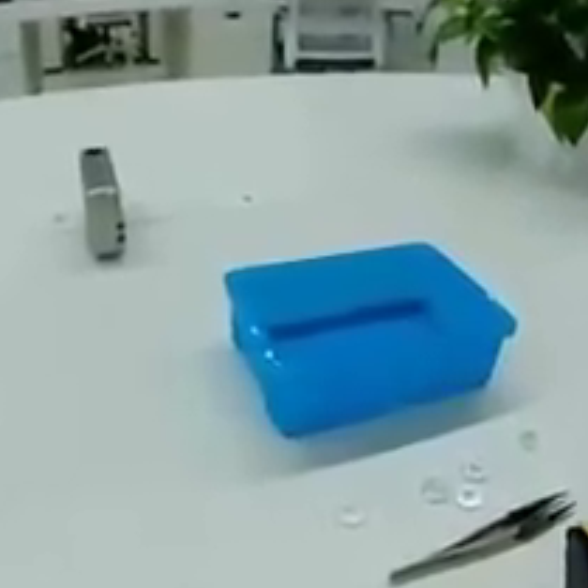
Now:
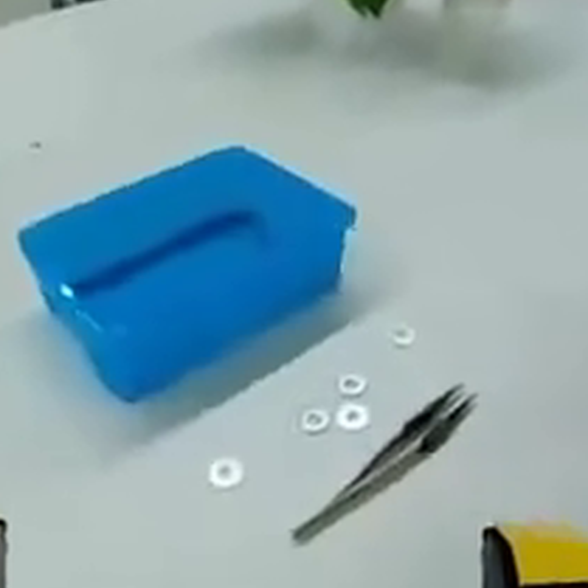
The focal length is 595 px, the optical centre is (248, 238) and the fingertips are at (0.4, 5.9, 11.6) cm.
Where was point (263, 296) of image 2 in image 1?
[420, 378]
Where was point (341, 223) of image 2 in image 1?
[502, 331]
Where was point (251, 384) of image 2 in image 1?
[393, 448]
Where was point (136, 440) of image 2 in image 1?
[286, 472]
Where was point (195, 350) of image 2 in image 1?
[353, 409]
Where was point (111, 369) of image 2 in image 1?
[278, 408]
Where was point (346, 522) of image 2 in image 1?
[440, 578]
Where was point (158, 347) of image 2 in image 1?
[323, 399]
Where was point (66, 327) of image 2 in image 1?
[247, 364]
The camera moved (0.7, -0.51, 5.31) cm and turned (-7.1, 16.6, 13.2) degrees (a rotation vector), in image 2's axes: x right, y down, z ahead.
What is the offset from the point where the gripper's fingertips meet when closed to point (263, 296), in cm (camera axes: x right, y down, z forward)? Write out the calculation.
Same point in image 1: (420, 378)
Lens distortion: too large to triangulate
Estimated depth ≈ 32.0 cm
Right of the camera = (x - centre x) * depth / focal length = (263 - 248) * 32.0 / 595 = 0.8 cm
Down from the camera = (y - centre y) * depth / focal length = (296 - 238) * 32.0 / 595 = 3.1 cm
Offset = (right, down, depth) - fingertips = (0.8, 3.1, 32.0) - (0.4, 5.9, 11.6) = (0.4, -2.8, 20.4) cm
Between the fingers? no
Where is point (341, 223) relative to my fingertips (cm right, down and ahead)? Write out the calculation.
Same point in image 1: (502, 331)
Lens distortion: too large to triangulate
Estimated depth ≈ 33.3 cm
Right of the camera = (x - centre x) * depth / focal length = (341 - 248) * 33.3 / 595 = 5.2 cm
Down from the camera = (y - centre y) * depth / focal length = (223 - 238) * 33.3 / 595 = -0.8 cm
Offset = (right, down, depth) - fingertips = (5.2, -0.8, 33.3) - (0.4, 5.9, 11.6) = (4.8, -6.7, 21.7) cm
Between the fingers? no
